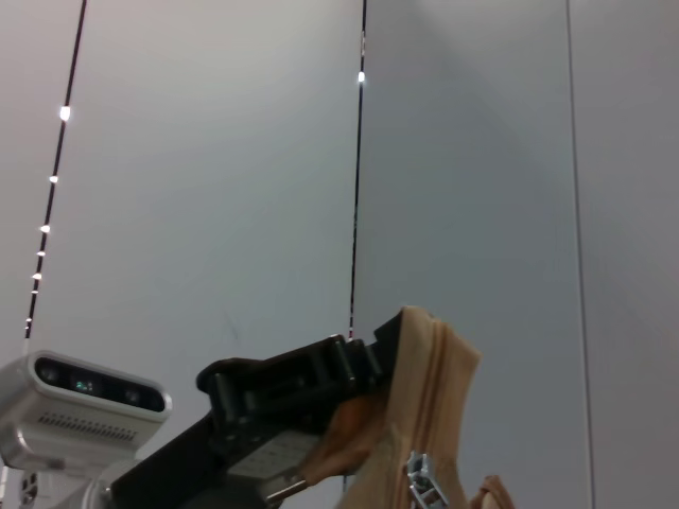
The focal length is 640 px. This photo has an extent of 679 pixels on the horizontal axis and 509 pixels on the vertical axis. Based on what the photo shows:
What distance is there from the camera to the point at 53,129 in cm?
79.0

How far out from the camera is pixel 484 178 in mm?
719

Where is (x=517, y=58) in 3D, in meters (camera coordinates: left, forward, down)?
(-0.186, 0.704, -0.215)

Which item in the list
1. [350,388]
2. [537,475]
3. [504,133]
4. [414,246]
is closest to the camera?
[350,388]

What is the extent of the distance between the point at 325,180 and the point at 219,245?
0.189m

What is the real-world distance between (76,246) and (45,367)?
531 millimetres

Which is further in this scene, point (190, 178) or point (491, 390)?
point (190, 178)

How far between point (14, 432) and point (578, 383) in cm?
44.2

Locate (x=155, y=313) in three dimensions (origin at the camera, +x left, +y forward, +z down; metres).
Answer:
(0.236, 0.797, 0.071)

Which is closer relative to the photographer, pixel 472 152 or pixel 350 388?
pixel 350 388

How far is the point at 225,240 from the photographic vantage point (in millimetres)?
854

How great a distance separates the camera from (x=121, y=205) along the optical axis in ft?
2.646

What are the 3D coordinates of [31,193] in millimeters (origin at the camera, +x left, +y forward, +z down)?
(372, 765, -74)

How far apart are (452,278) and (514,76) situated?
23.2 cm

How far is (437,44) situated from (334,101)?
189mm

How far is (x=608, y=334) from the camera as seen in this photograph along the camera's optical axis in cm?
53.8

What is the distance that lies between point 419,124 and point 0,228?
1.737 feet

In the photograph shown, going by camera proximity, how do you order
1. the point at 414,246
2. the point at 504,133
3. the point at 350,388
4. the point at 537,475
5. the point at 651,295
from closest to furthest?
the point at 350,388, the point at 651,295, the point at 537,475, the point at 504,133, the point at 414,246

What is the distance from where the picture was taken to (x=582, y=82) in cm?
61.2

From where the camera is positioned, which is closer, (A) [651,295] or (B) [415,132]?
(A) [651,295]

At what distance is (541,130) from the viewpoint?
65.0 cm

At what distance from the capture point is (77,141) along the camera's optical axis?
799 millimetres

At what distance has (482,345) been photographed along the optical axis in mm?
676
